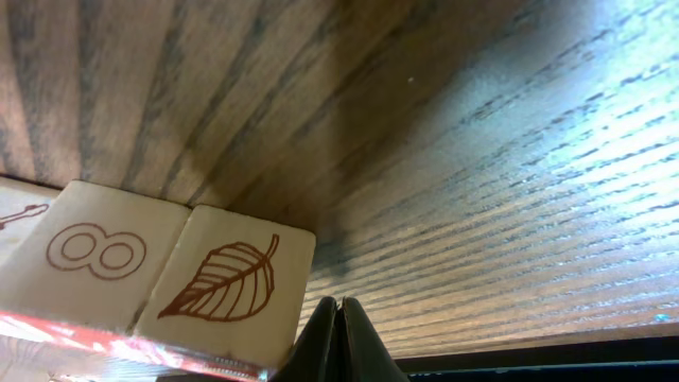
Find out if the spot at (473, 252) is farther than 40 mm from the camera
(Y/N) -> Y
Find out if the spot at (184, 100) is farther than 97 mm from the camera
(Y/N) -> N
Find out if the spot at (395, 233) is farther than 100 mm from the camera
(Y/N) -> N
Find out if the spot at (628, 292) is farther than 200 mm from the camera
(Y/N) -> N
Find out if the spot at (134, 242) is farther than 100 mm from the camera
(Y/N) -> N
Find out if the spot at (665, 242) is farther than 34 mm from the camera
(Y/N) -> Y
